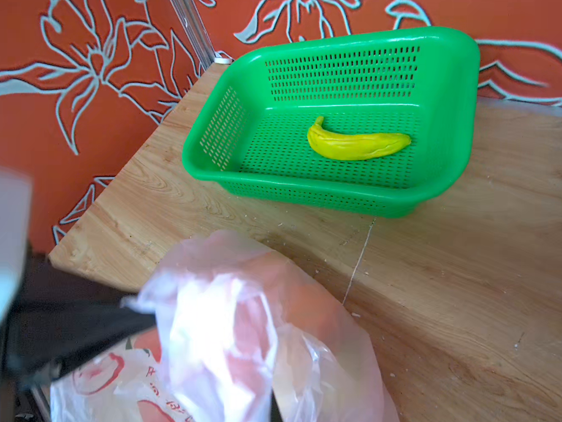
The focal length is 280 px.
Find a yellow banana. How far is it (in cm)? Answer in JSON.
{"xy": [356, 141], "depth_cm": 41.3}
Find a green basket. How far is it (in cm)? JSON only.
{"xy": [442, 165], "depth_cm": 31.3}
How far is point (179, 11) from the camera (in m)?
0.666
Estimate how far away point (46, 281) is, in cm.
13.1
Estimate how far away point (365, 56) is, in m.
0.428
